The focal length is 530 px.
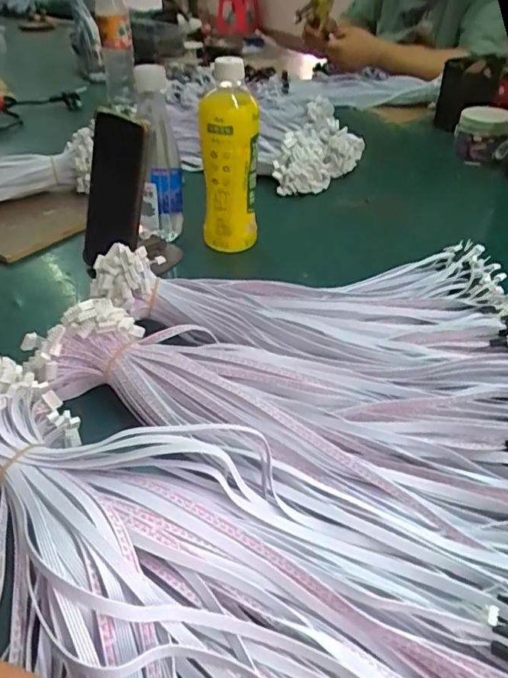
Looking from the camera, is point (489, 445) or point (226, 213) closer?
point (489, 445)

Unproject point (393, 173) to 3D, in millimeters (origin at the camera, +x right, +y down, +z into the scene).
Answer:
(213, -252, 799)

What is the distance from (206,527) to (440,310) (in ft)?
1.023

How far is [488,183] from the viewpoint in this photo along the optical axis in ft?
2.578

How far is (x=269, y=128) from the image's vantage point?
34.19 inches

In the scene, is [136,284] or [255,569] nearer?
[255,569]

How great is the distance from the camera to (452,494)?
13.60 inches

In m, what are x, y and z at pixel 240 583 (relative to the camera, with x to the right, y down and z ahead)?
(-0.008, 0.137, 0.299)

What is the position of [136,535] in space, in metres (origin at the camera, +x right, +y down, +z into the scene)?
(-0.066, 0.111, 0.301)

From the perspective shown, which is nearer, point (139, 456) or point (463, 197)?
point (139, 456)

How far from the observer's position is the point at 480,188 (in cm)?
77.5

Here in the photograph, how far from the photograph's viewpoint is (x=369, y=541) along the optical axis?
32.7 cm

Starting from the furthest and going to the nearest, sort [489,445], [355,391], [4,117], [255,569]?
[4,117] → [355,391] → [489,445] → [255,569]

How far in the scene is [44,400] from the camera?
15.41 inches

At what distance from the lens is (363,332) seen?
1.551ft

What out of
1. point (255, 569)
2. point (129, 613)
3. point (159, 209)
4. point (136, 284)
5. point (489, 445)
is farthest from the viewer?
point (159, 209)

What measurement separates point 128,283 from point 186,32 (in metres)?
1.105

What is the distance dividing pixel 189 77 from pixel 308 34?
0.901 feet

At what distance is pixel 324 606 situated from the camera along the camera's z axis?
11.44 inches

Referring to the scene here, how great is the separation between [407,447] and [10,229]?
58.1 centimetres

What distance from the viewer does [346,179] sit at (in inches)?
31.39

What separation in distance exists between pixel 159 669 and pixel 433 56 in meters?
1.322

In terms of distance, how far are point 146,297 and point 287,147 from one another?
0.389 m
